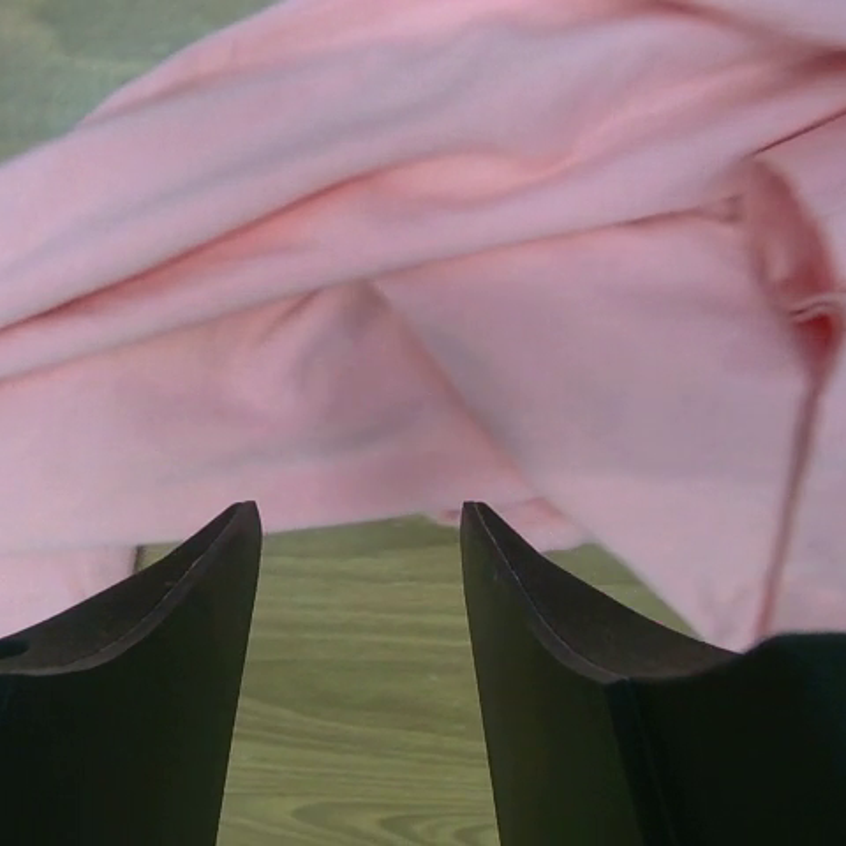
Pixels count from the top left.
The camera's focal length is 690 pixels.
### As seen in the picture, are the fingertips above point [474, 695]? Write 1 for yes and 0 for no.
1

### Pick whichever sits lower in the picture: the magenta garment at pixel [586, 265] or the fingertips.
the fingertips

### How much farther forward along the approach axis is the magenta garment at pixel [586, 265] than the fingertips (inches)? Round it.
3

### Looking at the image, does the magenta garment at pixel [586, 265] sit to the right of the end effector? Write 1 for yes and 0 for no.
1

